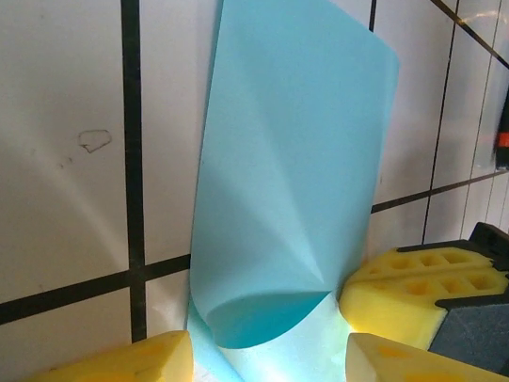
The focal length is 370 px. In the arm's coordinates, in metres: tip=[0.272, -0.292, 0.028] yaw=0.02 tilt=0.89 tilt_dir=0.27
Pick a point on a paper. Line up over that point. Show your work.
Paper: pixel (304, 81)
Where the gripper would land: (216, 324)
Error right in the image ≈ 0.039 m
Error up in the image ≈ 0.067 m
Image right, in the arm's axes = (cos(yaw), sin(yaw)) = (cos(0.02), sin(0.02)) = (1.000, 0.020)
Image up, in the arm's axes = (-sin(yaw), cos(yaw)) = (-0.020, 1.000)
Move = error right × image right + error up × image up = 0.039 × (1.000, 0.020) + 0.067 × (-0.020, 1.000) = (0.038, 0.068) m
New position = tip + move = (0.272, -0.292) + (0.038, 0.068) = (0.310, -0.224) m
Length of the move = √(0.038² + 0.068²) = 0.078 m
Lined up before the move (within 0.02 m)? 0.078 ≥ 0.02, so no
